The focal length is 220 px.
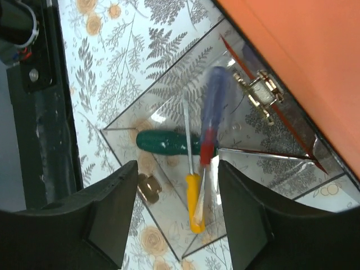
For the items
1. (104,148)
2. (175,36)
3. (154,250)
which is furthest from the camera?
(104,148)

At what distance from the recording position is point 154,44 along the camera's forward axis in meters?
0.286

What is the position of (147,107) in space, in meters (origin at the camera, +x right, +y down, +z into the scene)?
(-0.043, -0.039, 0.292)

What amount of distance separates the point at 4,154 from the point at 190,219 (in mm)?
371

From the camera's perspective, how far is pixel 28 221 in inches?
1.71

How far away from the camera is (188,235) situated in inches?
10.99

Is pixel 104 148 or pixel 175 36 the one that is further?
pixel 104 148

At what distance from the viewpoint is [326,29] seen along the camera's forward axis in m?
0.096

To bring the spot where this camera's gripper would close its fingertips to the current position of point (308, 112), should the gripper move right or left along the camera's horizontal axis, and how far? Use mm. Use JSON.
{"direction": "right", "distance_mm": 58}

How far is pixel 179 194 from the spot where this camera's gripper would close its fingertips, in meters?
0.142

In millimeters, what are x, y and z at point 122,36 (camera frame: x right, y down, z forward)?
(-79, -138, 302)

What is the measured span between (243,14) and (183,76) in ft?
0.559

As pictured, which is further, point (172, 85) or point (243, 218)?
point (172, 85)

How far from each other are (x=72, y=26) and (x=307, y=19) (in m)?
0.344

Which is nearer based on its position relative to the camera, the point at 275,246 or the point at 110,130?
the point at 275,246

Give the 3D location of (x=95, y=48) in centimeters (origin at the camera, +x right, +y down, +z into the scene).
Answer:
(-12.4, -13.0, 32.0)

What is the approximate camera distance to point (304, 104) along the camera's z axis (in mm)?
98

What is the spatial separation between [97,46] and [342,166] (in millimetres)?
327

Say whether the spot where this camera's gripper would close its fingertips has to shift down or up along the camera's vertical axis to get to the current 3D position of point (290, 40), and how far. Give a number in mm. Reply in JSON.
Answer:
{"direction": "up", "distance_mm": 64}

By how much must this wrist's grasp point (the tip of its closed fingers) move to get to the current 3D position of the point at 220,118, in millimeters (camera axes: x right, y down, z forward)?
(49, -41, 109)

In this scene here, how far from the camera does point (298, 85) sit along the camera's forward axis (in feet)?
0.322

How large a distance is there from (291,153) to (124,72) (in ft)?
0.767

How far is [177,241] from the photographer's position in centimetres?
28.5

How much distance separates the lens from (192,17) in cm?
26.6

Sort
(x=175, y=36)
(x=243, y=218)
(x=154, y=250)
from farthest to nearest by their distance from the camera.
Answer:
(x=154, y=250), (x=175, y=36), (x=243, y=218)

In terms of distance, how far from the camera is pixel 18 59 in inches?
14.73

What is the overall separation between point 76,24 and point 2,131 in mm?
246
